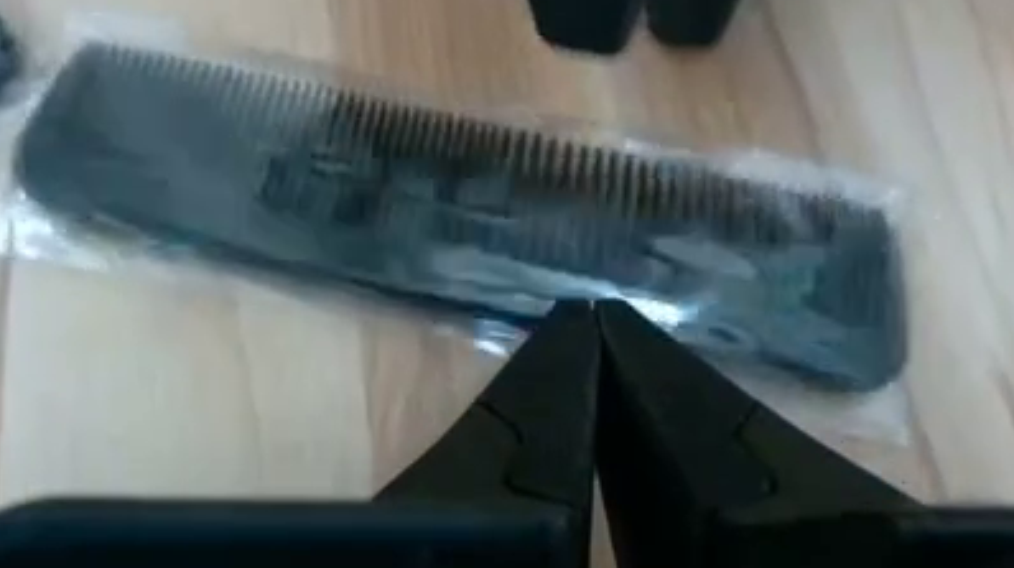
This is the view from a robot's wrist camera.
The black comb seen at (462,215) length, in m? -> 0.13 m
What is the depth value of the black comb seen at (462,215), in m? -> 0.12 m
